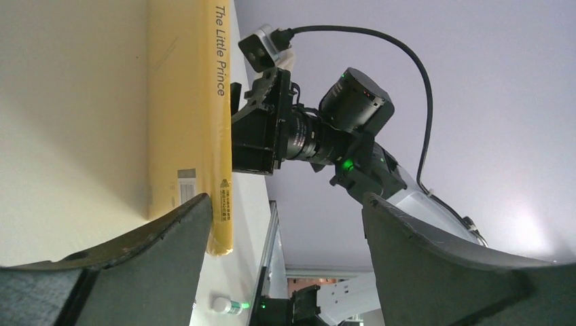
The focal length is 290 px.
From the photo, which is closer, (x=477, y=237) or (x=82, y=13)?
(x=82, y=13)

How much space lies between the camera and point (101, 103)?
0.685 ft

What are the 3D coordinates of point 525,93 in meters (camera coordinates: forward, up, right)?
(0.627, 0.153, 0.512)

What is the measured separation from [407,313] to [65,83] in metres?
0.221

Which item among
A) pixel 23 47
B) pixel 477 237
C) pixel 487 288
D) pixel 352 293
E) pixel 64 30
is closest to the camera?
pixel 487 288

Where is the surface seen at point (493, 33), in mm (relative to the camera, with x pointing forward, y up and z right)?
(569, 257, 402)

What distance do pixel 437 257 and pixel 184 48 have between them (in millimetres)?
179

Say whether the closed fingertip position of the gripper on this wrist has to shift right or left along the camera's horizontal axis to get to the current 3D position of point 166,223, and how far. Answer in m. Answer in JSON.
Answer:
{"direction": "left", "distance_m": 0.041}

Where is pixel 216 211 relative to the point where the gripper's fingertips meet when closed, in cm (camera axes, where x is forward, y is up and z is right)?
(0.4, -0.7, -3.7)

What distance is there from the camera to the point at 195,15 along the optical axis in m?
0.167

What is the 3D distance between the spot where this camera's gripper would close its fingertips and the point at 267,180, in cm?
67.4

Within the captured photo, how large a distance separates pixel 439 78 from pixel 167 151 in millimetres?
609

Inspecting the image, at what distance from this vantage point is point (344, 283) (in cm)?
56.6

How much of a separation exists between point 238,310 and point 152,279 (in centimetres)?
41.9

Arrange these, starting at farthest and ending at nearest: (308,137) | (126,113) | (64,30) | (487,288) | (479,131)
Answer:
(479,131) → (308,137) → (126,113) → (64,30) → (487,288)

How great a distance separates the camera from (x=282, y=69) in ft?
0.924

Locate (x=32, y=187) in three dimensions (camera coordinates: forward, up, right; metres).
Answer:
(0.159, -0.013, -0.141)

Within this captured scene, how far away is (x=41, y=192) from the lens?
0.538 ft

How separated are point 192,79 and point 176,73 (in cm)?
3.6

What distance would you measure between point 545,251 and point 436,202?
2.538ft

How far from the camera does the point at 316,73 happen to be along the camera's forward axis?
64.2 cm

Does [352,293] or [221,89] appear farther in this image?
[352,293]

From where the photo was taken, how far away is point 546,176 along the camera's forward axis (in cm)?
73.7

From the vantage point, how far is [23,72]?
0.155 metres

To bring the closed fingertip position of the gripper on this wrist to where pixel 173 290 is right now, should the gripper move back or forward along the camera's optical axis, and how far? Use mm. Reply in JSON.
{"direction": "back", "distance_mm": 51}

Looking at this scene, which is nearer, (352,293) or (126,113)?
(126,113)

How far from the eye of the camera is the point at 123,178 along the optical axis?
231mm
